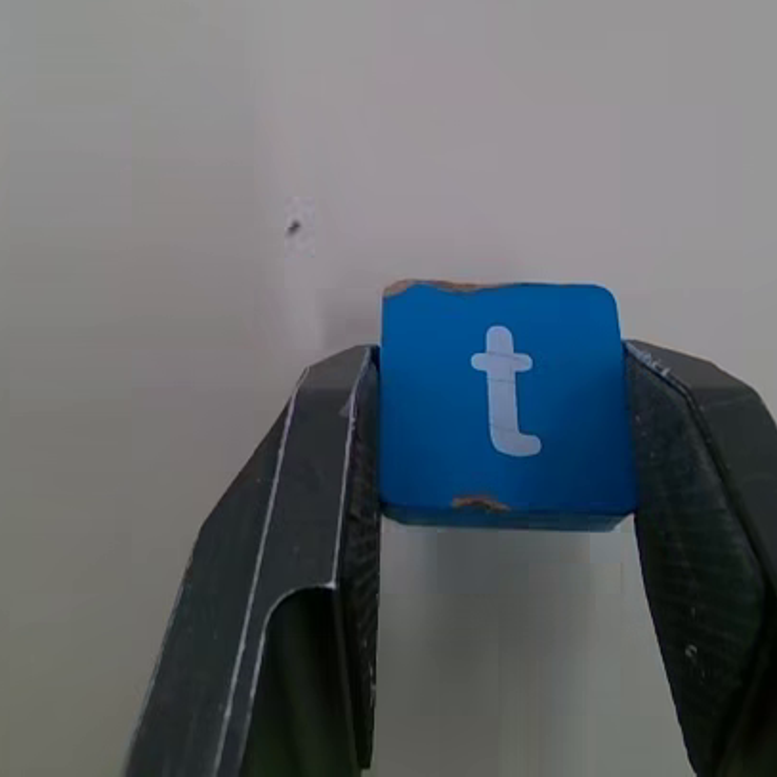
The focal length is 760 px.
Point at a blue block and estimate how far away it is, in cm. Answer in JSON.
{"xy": [504, 428], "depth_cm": 9.4}
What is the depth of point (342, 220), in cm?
12.7
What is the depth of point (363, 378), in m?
0.088
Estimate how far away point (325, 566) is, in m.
0.062
